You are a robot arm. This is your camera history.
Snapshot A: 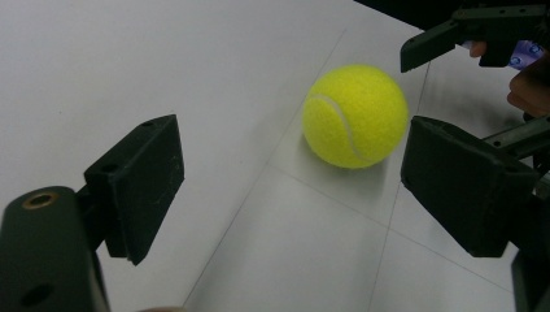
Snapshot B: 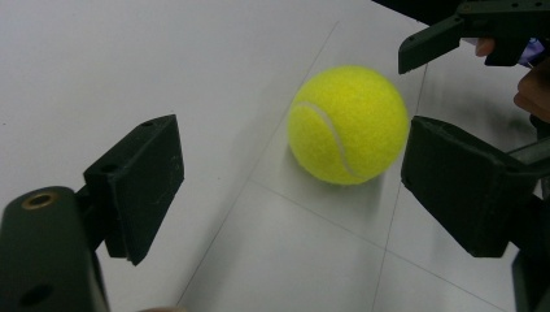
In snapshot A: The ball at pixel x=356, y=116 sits 15.5 cm from the camera.
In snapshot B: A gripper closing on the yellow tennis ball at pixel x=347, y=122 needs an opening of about 6.2 cm.
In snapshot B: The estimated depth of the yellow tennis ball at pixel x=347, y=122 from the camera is 13.2 cm.
